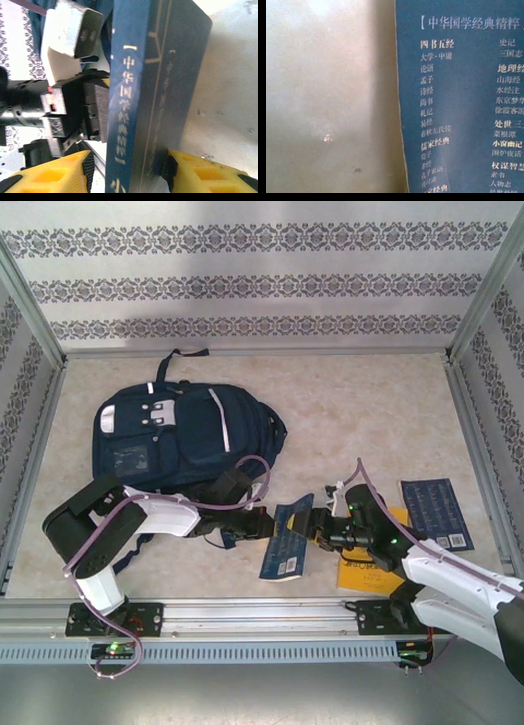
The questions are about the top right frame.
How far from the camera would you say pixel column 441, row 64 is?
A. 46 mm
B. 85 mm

B

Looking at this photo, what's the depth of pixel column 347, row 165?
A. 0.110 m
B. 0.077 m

B

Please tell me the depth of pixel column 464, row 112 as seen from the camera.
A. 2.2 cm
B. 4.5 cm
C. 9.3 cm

C

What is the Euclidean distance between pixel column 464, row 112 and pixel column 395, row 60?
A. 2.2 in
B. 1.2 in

B

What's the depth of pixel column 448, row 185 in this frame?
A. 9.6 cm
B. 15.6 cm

A

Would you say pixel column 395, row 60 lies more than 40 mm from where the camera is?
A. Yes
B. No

A

